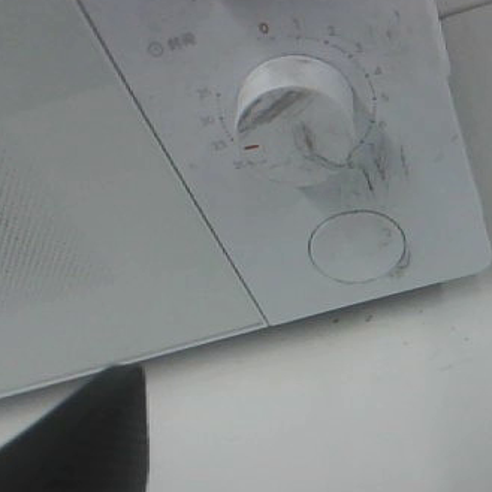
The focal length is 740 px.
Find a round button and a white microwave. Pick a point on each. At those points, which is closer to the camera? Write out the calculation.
Round button: at (358, 246), depth ≈ 27.0 cm
White microwave: at (168, 129), depth ≈ 23.7 cm
Depths: 23.7 < 27.0
Closer: white microwave
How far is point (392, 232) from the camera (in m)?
0.267
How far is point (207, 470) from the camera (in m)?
0.275
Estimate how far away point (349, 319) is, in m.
0.310
